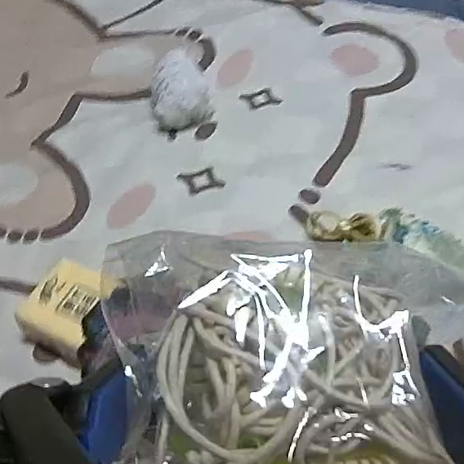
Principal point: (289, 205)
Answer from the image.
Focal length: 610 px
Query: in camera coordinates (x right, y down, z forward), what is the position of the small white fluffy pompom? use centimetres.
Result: (-8.8, -9.1, 46.8)
